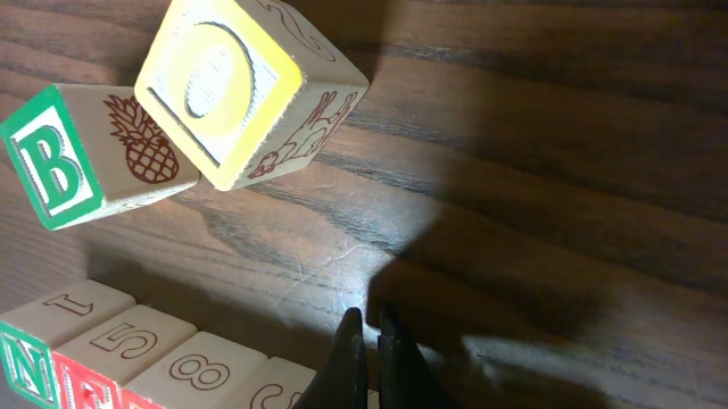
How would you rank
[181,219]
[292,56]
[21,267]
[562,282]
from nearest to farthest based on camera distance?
[292,56] → [562,282] → [181,219] → [21,267]

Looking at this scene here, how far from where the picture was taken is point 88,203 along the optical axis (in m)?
0.089

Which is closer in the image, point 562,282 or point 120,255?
point 562,282

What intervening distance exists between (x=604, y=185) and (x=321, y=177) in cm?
6.4

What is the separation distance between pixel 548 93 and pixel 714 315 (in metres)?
0.054

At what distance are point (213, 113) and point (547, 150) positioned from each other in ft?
0.217

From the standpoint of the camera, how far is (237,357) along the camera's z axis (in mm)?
119

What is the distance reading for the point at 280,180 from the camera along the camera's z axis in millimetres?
102

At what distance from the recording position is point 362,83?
82 mm

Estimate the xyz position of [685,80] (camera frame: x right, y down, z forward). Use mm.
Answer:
(57, -22, 64)

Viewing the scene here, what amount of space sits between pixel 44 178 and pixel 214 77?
63 millimetres

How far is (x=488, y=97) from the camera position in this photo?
0.253 ft

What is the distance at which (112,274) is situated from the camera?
143 millimetres

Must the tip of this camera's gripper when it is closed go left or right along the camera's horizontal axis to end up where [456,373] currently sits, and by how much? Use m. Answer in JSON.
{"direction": "right", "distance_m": 0.025}

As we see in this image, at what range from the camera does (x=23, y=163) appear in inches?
3.74

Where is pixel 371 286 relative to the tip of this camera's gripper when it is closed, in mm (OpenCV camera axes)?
(3, -12, 4)

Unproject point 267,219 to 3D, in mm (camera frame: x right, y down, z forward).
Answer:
(-27, 5, 107)

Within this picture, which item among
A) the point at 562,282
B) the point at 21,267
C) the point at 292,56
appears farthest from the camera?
the point at 21,267

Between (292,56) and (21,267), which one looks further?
(21,267)

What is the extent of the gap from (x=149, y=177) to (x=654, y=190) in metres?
0.115

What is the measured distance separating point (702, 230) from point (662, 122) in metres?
0.022

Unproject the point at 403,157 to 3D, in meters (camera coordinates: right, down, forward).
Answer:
(0.010, -0.011, 0.087)

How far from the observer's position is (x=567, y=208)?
76 mm

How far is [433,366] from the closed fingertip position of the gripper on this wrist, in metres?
0.022

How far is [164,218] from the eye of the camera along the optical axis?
0.406 feet

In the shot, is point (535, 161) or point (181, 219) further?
point (181, 219)

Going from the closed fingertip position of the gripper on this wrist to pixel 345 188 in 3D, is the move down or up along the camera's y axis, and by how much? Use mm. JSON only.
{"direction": "up", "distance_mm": 39}
